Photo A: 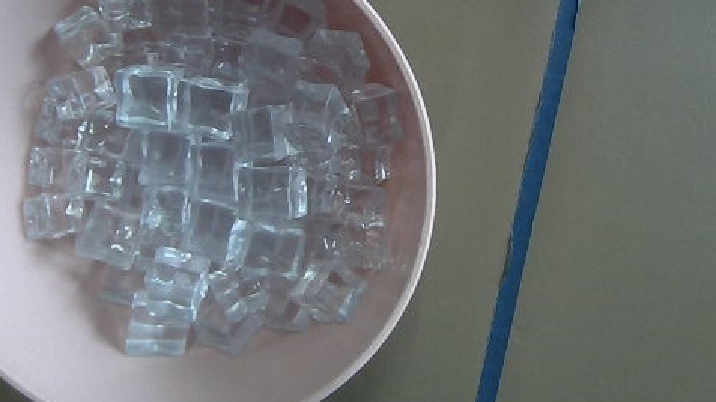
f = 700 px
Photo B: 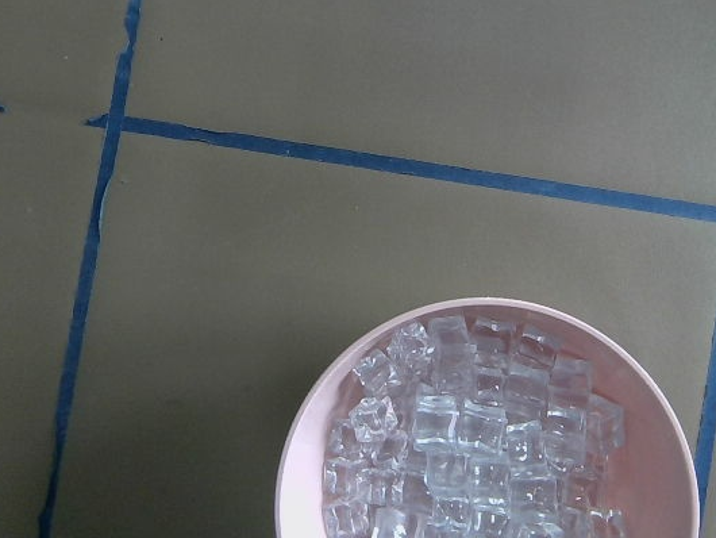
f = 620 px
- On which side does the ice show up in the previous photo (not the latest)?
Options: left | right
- left
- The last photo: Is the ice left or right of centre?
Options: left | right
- right
